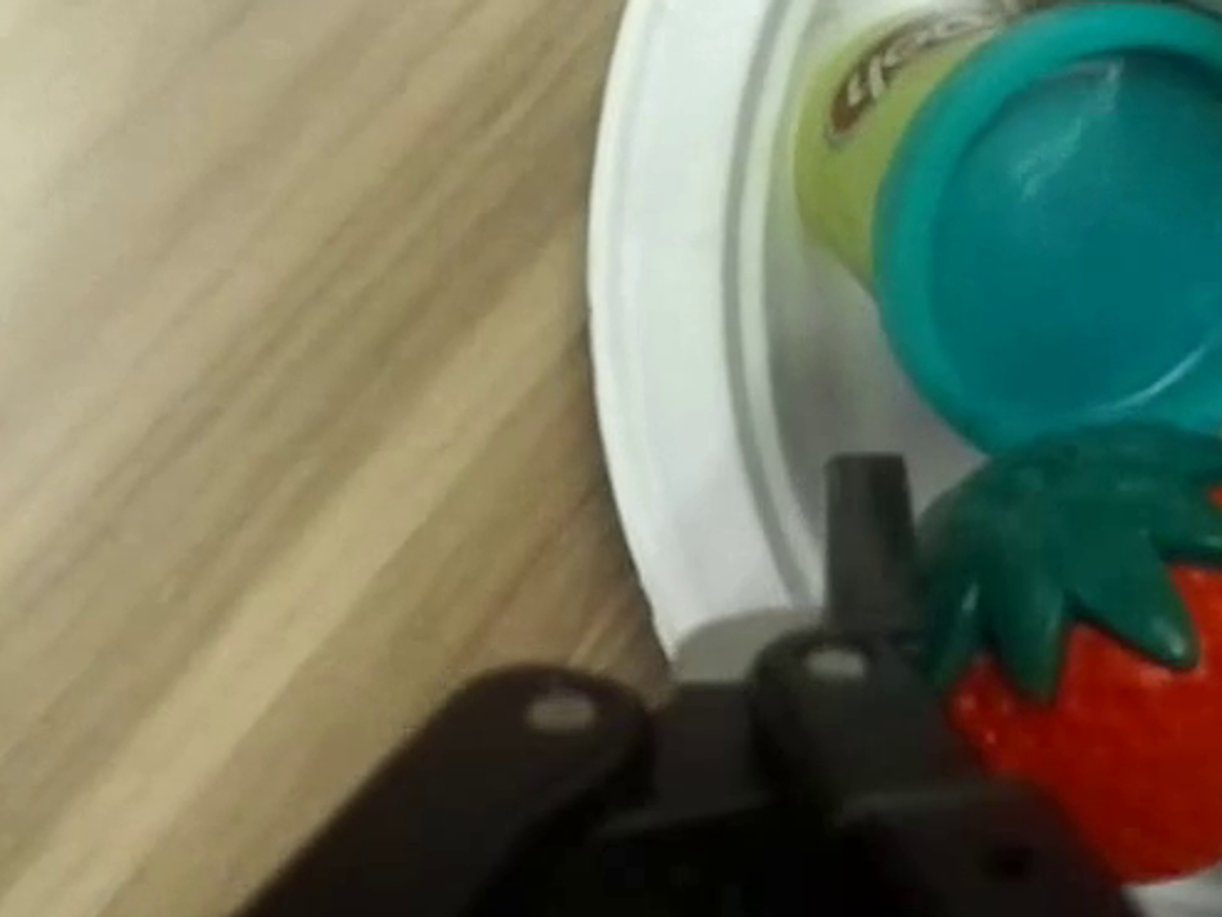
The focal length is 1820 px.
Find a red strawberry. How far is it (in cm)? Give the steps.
Position in the image: (1129, 551)
Endpoints: (1118, 427), (1149, 877)
Span in pixels = √((1149 − 1118)² + (877 − 427)²) = 451 px
Physical span ≈ 4.1 cm
Distance = focal length × physical span ÷ span in pixels = 1820 × 4.1 ÷ 451 = 16.5 cm
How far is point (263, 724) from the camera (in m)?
0.231
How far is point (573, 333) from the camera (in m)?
0.234
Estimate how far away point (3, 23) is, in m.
0.216
